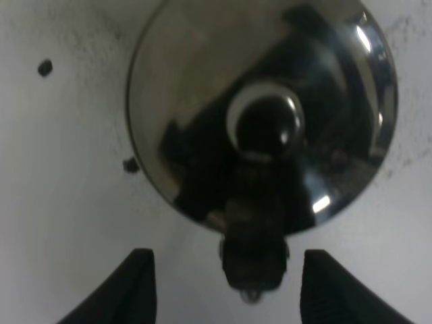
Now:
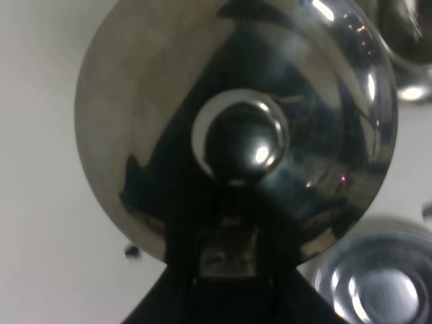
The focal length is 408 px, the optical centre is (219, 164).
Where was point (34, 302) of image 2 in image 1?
out of view
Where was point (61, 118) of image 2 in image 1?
out of view
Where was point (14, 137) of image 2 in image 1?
out of view
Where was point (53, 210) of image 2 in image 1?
out of view
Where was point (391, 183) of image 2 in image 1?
out of view
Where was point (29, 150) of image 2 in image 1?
out of view
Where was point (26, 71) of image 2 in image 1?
out of view
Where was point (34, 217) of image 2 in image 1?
out of view
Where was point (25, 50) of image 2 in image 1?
out of view
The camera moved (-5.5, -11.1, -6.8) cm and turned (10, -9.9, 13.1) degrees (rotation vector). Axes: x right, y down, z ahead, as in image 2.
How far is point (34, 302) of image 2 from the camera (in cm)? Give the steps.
In image 1: out of view, so can't triangulate
Estimated depth: about 34.9 cm
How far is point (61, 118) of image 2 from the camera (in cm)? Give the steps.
In image 1: out of view, so can't triangulate
Estimated depth: about 32.5 cm
